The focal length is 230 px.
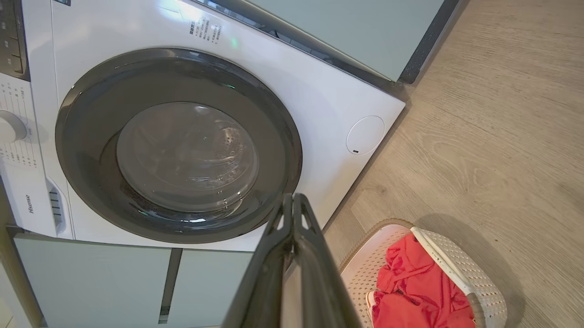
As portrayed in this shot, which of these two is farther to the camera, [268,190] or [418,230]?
[268,190]

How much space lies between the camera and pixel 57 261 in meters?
0.58

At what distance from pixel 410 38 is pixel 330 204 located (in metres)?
0.49

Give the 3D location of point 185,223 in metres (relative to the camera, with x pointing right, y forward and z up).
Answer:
(-0.275, 0.592, -0.162)

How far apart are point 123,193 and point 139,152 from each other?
0.11 metres

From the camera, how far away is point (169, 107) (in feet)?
1.46

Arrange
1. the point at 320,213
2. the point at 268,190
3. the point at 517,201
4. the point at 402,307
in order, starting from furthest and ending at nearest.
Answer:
the point at 320,213, the point at 268,190, the point at 402,307, the point at 517,201

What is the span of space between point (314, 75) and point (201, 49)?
0.22 metres

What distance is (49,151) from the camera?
430 mm

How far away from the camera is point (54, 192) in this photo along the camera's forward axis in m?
0.47

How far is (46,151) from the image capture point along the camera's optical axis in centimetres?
42.9

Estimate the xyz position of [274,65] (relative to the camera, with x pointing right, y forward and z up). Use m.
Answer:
(-0.030, 0.444, 0.194)

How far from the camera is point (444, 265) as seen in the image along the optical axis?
0.30 metres

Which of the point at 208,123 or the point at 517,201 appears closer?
the point at 517,201

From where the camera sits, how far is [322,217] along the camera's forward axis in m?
0.73

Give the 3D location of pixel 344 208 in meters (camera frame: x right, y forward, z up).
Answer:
(0.182, 0.739, -0.152)

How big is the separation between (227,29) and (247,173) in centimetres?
32.6

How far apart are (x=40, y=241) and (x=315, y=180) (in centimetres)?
73.2

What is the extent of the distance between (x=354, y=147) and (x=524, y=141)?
1.090 feet

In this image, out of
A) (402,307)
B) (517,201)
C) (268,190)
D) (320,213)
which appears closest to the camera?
(517,201)

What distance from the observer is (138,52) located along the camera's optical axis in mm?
358

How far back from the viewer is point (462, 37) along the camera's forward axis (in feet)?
1.65

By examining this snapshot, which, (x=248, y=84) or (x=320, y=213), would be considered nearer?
(x=248, y=84)
